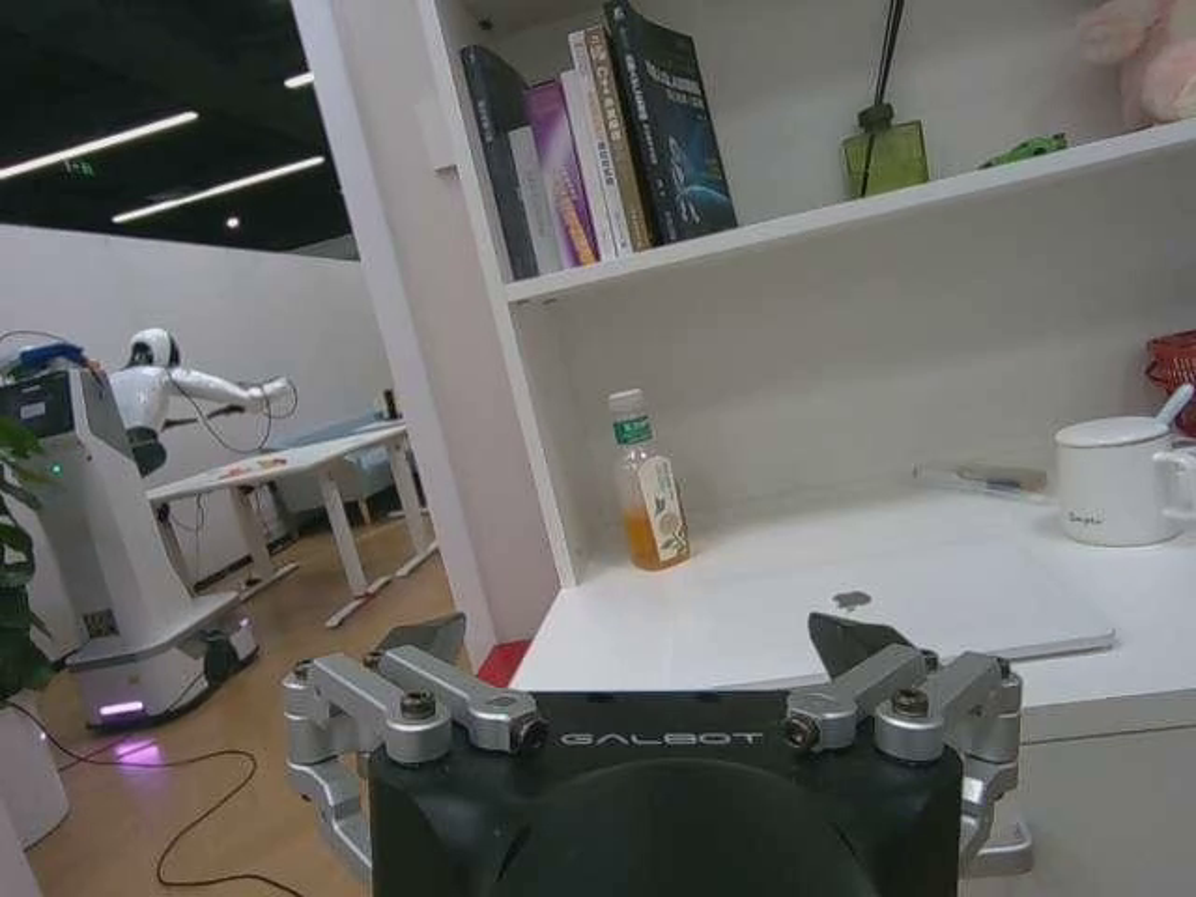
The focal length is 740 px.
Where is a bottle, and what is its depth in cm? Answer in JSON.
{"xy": [649, 496], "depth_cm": 79.7}
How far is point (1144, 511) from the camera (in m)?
0.601
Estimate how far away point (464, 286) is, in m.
1.012
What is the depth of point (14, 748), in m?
1.994
